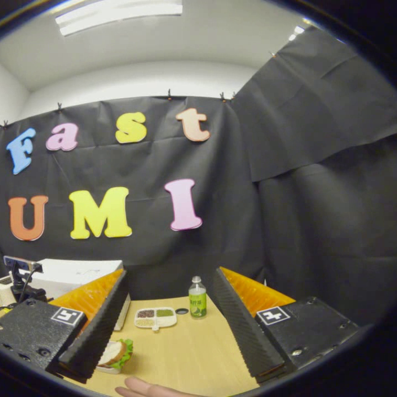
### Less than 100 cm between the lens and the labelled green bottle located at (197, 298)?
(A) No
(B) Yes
B

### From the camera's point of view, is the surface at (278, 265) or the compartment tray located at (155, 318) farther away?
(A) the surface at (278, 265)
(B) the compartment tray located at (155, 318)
A

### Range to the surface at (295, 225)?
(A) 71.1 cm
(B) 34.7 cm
A

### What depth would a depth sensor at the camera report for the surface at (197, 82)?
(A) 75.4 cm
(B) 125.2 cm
B

